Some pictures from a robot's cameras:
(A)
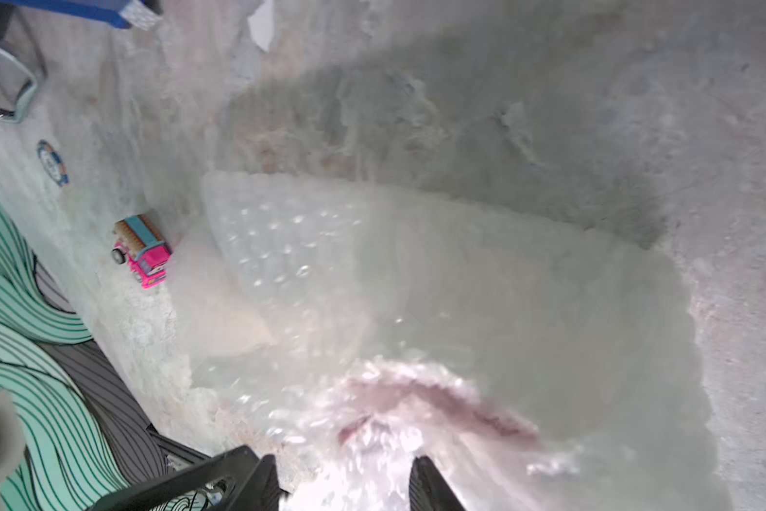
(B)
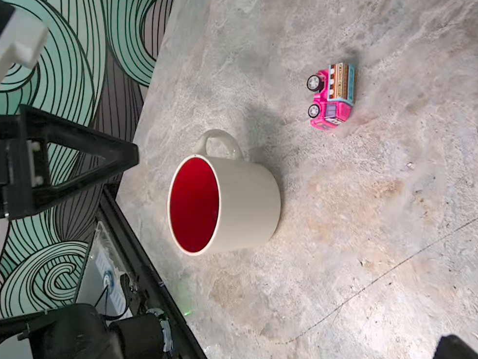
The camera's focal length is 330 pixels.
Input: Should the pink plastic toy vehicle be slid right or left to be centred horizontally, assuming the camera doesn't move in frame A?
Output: right
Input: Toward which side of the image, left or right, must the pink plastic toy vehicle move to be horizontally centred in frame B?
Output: left
